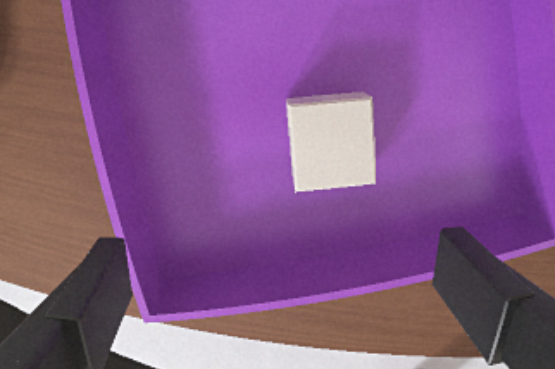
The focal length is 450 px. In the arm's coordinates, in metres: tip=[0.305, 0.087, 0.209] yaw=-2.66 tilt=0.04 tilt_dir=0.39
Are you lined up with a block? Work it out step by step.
Block: pixel (331, 140)
Where the gripper would land: (275, 152)
Offset right in the picture: about 0.027 m
Offset up in the picture: about 0.013 m
Picture right, in the arm's axes = (cos(yaw), sin(yaw)) = (cos(-2.66), sin(-2.66)) = (-0.886, -0.463)
Picture up, in the arm's axes = (-sin(yaw), cos(yaw)) = (0.463, -0.886)
Move = offset right * picture right + offset up * picture up = 0.027 * (-0.886, -0.463) + 0.013 * (0.463, -0.886) = (-0.018, -0.024) m
Goal = tip + move = (0.305, 0.087) + (-0.018, -0.024) = (0.287, 0.063) m
Distance to move = sqrt((-0.018)^2 + (-0.024)^2) = 0.030 m
Lined up (within 0.02 m)? 0.030 >= 0.02, so no
